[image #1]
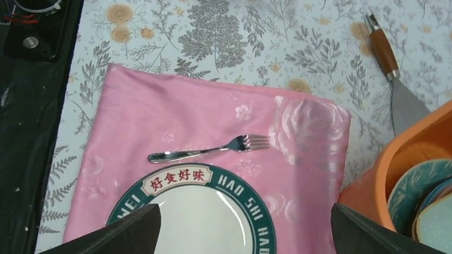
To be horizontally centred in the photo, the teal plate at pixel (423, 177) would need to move left.
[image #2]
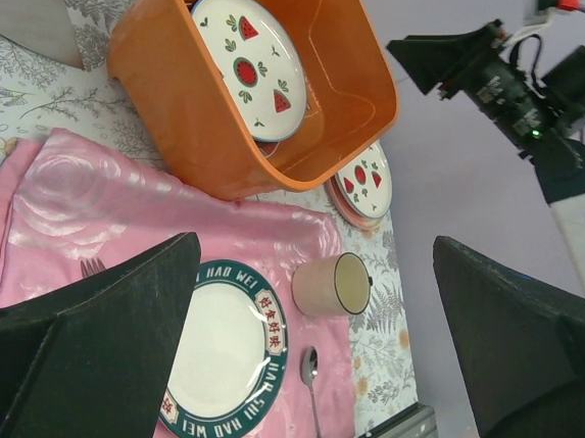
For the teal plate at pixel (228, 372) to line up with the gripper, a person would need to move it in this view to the right.
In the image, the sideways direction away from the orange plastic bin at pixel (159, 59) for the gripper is right.
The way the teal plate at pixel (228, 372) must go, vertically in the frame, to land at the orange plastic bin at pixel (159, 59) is up.
